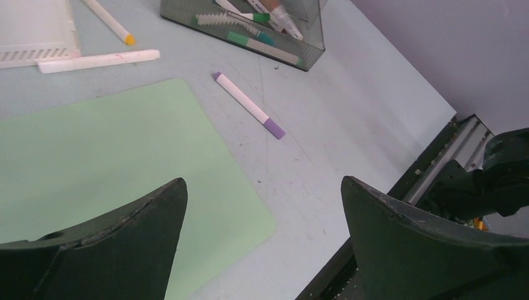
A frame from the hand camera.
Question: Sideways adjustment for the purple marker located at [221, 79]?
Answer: That's 0.057 m to the left.

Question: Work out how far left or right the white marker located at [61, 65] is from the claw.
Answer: It's 0.212 m to the left.

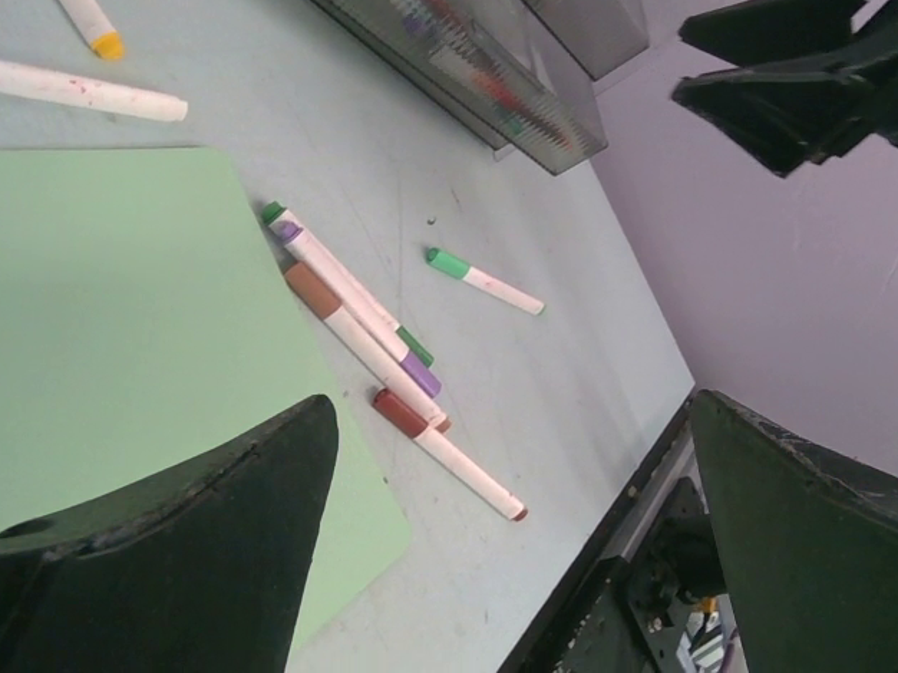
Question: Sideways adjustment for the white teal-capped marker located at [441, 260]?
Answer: That's 0.049 m to the left.

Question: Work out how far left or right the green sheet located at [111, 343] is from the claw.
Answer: It's 0.151 m to the left.

